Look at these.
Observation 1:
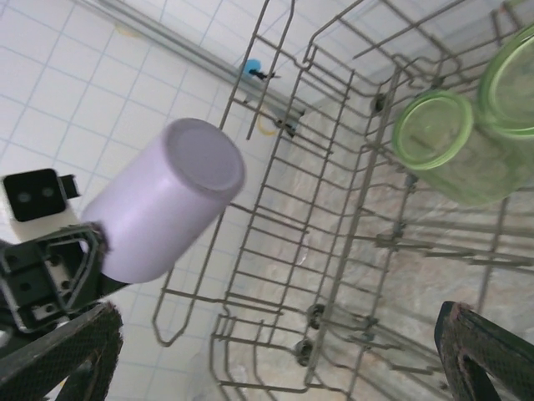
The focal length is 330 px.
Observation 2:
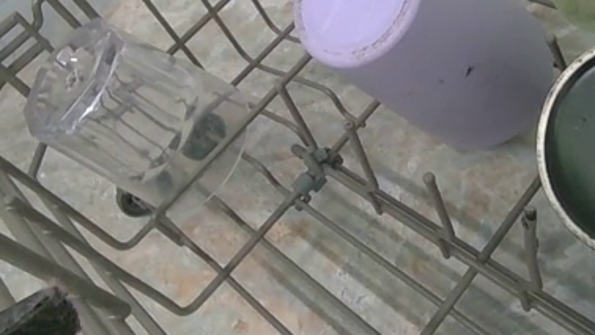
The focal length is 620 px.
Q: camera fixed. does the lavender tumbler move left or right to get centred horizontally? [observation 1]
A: Right
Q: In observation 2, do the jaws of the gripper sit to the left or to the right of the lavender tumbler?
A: Left
